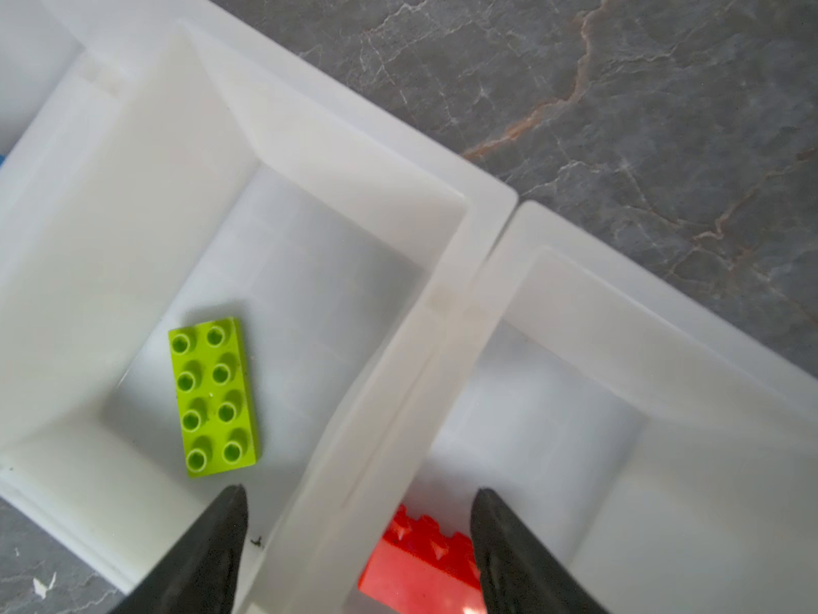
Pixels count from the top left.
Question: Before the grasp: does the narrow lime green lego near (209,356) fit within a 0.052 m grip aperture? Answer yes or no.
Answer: yes

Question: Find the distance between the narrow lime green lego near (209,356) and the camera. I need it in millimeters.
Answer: roughly 156 mm

